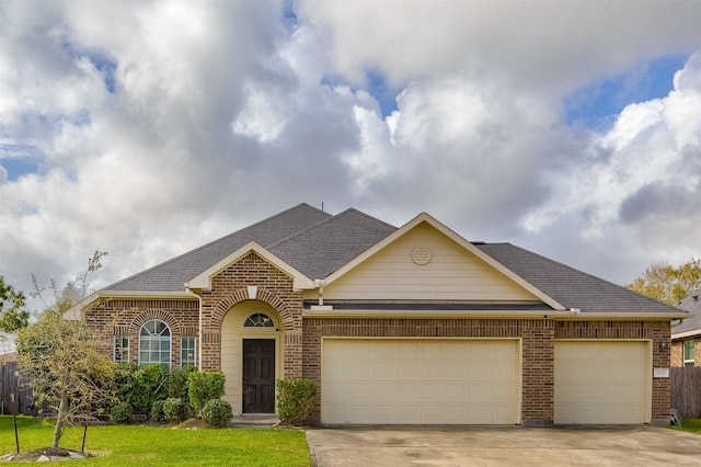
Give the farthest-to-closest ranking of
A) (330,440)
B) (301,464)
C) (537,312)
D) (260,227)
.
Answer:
1. (260,227)
2. (537,312)
3. (330,440)
4. (301,464)

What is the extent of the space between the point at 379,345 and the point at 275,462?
6887mm

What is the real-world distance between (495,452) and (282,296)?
21.8 ft

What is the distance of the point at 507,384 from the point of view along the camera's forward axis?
18.4m

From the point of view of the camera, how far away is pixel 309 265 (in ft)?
65.6

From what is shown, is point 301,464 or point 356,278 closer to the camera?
point 301,464

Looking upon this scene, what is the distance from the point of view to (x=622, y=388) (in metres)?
19.2

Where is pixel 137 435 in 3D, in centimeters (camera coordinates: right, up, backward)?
(-459, -435, -1520)

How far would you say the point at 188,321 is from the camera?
1962 cm

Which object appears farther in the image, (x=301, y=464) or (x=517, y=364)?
(x=517, y=364)

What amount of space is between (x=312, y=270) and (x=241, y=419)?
4419 millimetres

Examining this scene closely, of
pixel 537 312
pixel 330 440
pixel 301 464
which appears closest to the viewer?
pixel 301 464

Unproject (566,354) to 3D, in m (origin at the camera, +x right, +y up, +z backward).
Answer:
(5.89, -3.29, -19.20)

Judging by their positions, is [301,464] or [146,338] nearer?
[301,464]

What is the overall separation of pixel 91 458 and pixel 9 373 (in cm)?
1069

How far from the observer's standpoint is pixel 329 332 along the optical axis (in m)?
18.0

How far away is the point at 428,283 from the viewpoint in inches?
730

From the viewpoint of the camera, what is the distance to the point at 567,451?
14312 mm

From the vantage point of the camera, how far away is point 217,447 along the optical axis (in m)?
13.3

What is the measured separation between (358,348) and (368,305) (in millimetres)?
1150

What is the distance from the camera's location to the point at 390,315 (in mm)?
17906

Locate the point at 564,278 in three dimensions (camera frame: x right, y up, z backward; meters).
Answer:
(6.32, -1.34, -20.83)

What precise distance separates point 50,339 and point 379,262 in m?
8.54
